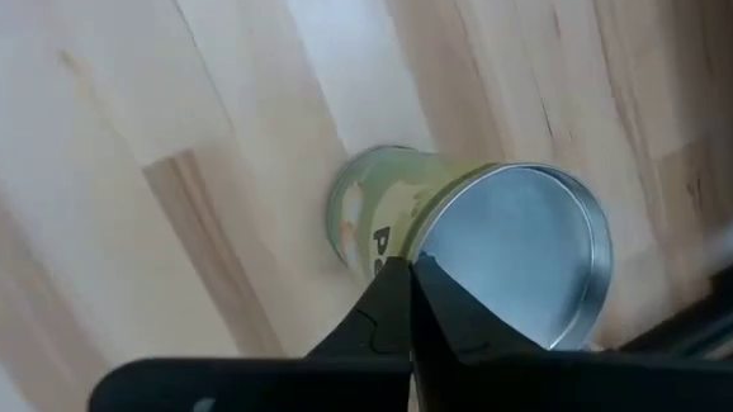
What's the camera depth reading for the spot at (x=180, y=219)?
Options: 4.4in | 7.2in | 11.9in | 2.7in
7.2in
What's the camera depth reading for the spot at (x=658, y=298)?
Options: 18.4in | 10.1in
10.1in
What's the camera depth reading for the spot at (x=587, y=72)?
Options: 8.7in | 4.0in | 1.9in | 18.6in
8.7in
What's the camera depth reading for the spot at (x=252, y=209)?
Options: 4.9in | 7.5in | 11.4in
7.5in
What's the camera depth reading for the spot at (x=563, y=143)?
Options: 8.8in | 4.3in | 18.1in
8.8in
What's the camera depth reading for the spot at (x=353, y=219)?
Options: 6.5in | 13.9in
6.5in
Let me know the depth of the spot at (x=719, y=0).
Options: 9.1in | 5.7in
9.1in
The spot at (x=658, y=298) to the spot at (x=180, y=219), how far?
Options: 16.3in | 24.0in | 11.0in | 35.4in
11.0in
